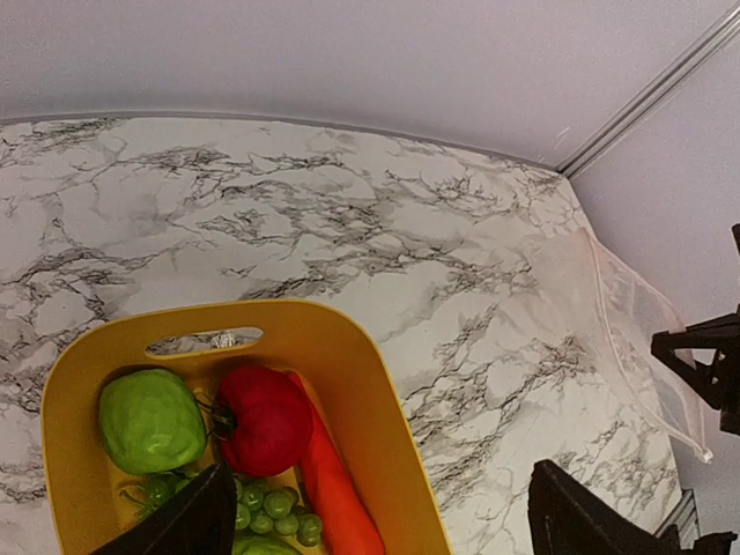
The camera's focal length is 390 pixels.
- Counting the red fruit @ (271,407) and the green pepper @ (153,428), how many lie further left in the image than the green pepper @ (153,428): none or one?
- none
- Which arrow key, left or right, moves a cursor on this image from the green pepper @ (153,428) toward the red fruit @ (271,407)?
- right
